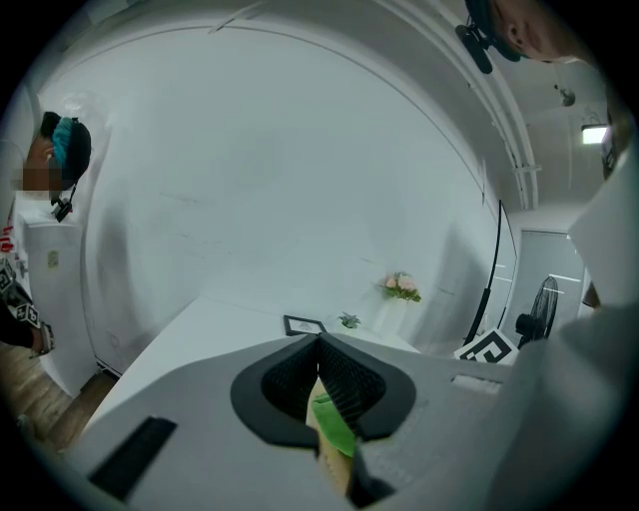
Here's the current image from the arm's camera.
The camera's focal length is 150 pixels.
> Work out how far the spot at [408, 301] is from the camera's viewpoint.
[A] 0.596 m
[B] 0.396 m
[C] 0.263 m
A
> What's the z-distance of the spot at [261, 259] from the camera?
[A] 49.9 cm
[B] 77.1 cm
A
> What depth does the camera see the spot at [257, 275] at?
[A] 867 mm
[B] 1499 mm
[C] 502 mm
C
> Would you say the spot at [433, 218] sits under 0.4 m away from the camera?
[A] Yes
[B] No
B
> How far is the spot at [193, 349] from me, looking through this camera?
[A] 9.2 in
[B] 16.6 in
A
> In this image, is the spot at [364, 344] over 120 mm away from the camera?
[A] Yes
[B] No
B
